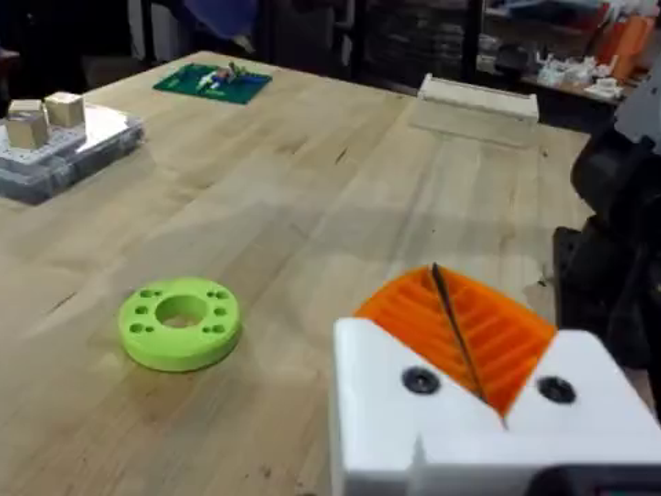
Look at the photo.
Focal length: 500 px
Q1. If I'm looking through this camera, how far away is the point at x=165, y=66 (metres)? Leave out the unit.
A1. 0.934

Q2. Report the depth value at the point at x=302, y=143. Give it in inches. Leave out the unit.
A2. 27.8

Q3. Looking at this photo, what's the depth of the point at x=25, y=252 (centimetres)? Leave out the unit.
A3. 44.1

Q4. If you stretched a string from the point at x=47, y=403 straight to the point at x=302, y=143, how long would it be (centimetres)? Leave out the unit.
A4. 48.2

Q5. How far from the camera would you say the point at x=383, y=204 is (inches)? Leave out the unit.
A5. 23.2

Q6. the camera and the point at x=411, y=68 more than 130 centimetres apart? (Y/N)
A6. Y

